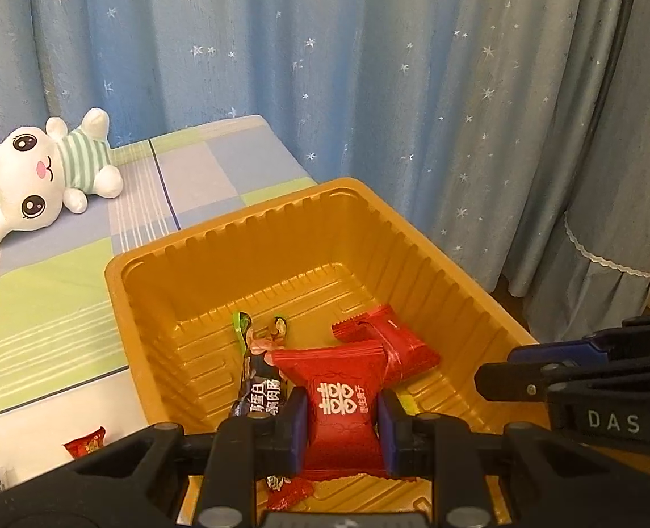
Input: Where along the depth axis is the red snack packet at 341,409, counting from the camera?
Output: Approx. 5.5 inches
Input: Checking: how far is the orange tray at 299,230 from my camera right now?
Output: Approx. 13.6 inches
Input: Quick check: how far is the orange tray at 299,230 from the red snack packet at 341,409?
Output: Approx. 8.7 inches
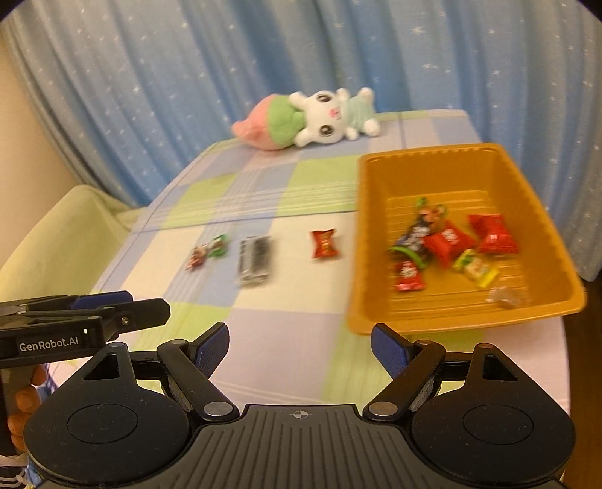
Input: Where along the depth axis is the point at 263,412, counting from the camera?
Output: Approx. 2.2 inches
Input: Checking: how far is the point at 151,319 from my camera right now?
Output: Approx. 6.8 inches
Input: Quick check: how far is the point at 263,412 from the point at 521,358?
Output: Approx. 10.3 inches
